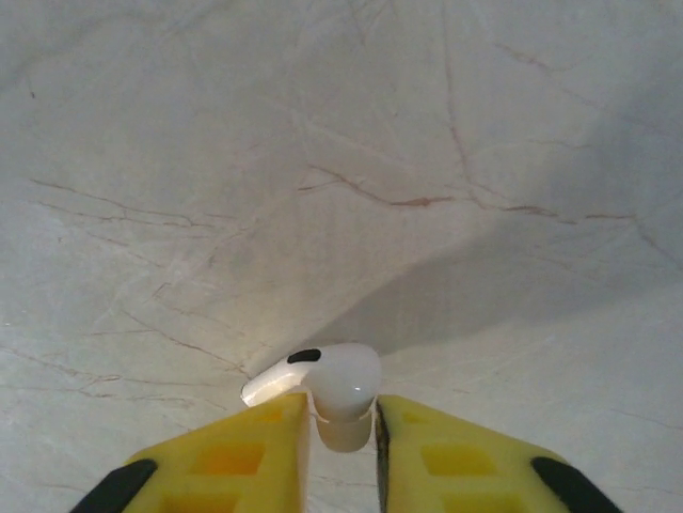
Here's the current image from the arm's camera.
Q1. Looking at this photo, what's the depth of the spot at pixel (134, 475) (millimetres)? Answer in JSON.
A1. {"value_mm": 60}

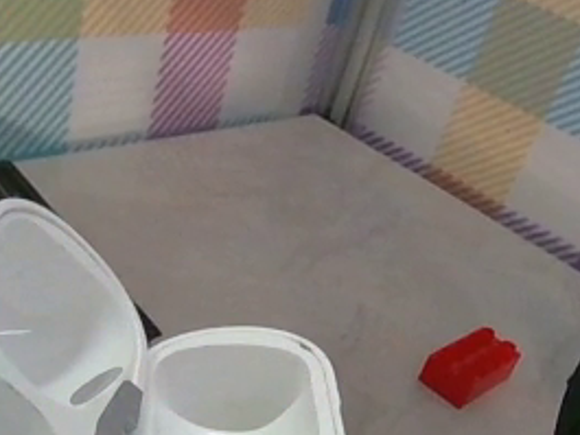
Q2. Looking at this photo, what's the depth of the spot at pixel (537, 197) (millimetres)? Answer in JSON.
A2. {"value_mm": 831}

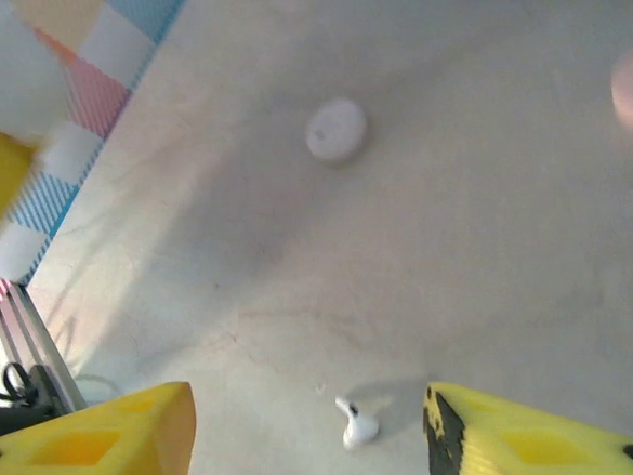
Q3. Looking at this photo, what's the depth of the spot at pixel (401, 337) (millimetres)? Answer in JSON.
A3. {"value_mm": 249}

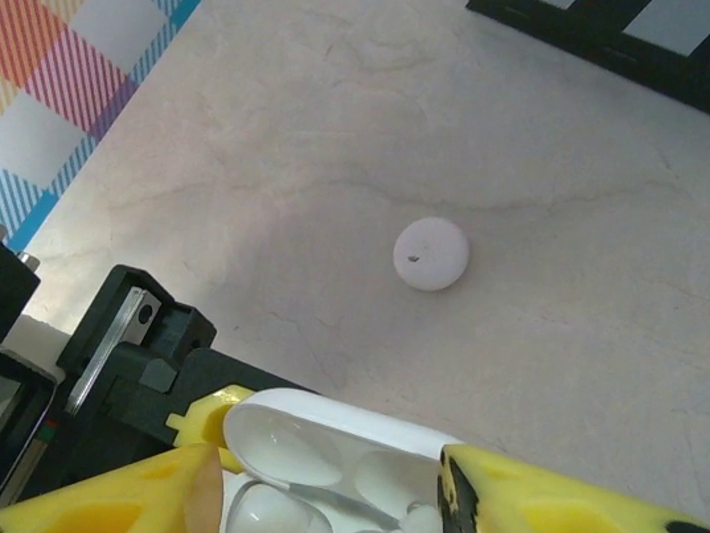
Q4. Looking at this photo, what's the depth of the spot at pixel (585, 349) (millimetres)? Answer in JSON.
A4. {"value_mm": 301}

